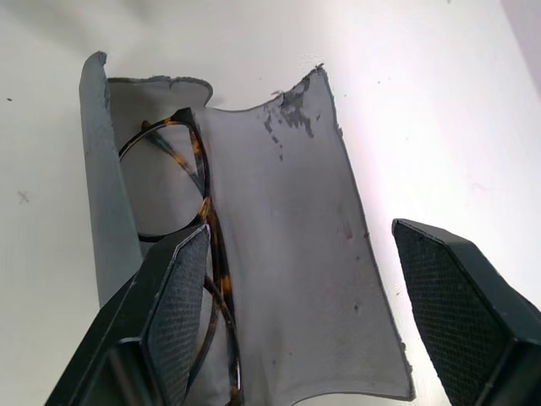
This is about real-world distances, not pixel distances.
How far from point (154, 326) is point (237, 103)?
0.475ft

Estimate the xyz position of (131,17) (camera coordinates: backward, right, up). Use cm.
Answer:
(-16.8, -6.8, 9.4)

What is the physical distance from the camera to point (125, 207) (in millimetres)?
106

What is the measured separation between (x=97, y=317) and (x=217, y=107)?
136 millimetres

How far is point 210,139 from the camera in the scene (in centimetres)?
17.1

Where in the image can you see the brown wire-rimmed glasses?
[182,194]

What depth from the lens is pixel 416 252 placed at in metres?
0.09

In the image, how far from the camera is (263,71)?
0.645 feet

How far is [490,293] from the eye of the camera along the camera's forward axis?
0.207 feet

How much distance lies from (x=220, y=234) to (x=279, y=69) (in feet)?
0.36

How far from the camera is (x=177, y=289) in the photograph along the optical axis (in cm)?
7.3

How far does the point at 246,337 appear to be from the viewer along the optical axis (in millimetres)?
150

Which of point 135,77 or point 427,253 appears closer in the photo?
point 427,253

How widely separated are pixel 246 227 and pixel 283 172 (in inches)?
1.35

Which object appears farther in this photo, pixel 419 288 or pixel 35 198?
pixel 35 198

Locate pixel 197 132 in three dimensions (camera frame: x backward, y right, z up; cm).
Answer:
(-16.8, -3.5, 3.5)

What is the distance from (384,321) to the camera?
0.14m

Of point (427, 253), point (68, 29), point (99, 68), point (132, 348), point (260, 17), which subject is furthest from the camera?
point (260, 17)
